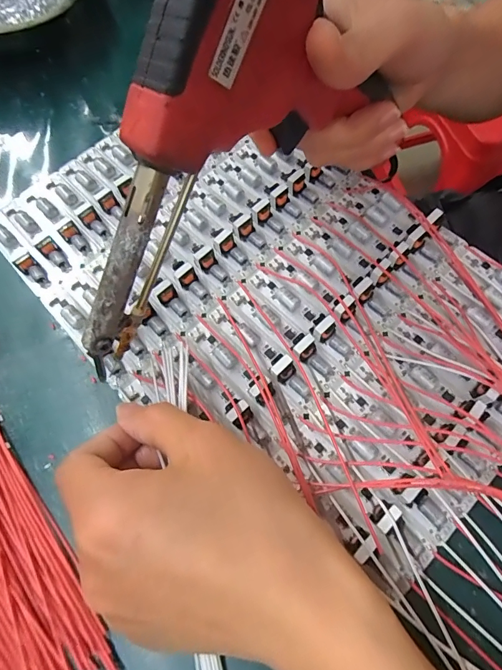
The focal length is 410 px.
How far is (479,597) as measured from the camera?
0.568 feet

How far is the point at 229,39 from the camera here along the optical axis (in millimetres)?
128

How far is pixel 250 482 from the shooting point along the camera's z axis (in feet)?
0.469

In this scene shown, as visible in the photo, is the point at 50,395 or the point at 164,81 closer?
the point at 164,81

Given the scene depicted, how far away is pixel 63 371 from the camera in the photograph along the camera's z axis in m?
0.216

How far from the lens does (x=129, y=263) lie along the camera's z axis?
0.164 meters

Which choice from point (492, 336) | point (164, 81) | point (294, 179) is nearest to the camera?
point (164, 81)

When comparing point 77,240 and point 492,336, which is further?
point 77,240

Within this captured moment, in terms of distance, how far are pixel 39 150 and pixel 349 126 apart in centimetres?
21.7

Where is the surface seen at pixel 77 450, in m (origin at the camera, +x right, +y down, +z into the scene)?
(-0.069, 0.045, 0.165)

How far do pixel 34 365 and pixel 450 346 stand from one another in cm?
21.5

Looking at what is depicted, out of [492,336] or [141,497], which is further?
[492,336]

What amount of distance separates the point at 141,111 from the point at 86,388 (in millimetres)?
139

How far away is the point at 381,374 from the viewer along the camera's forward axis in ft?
0.677

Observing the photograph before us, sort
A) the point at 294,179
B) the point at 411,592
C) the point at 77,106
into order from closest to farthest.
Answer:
1. the point at 411,592
2. the point at 294,179
3. the point at 77,106

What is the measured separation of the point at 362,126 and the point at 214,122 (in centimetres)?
8.3

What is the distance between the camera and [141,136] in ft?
0.447

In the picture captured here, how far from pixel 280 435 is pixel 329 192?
148 mm

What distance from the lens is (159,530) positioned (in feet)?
0.419

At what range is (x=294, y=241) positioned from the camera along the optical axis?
23.6cm

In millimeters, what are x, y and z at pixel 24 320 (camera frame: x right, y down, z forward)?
(-128, -10, 229)

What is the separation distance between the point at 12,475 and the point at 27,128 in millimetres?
241

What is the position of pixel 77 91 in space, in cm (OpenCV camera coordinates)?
(-13.2, -18.5, 29.3)
